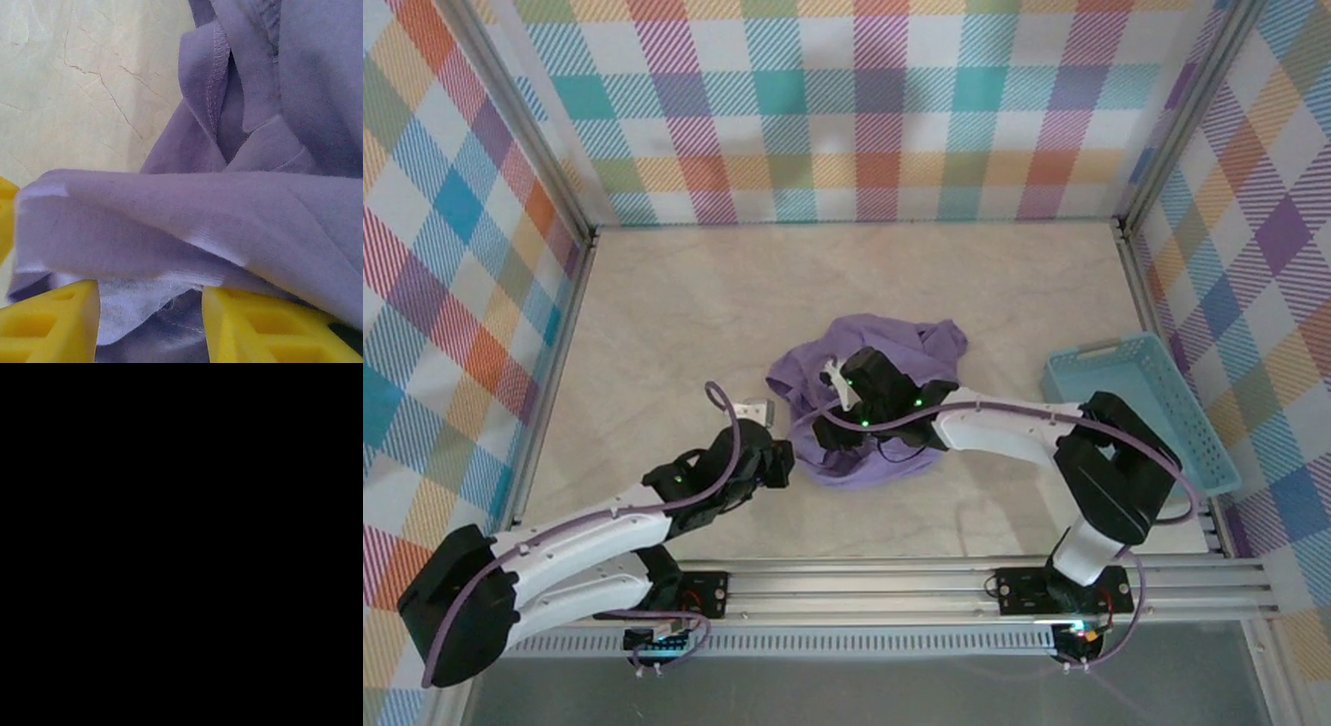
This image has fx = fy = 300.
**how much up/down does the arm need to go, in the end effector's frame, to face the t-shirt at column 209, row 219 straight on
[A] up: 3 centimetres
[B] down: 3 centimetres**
[A] up: 3 centimetres

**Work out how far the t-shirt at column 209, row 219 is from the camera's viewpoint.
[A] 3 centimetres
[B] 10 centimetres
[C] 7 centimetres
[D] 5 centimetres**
[C] 7 centimetres

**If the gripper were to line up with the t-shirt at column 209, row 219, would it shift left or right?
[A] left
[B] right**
[B] right

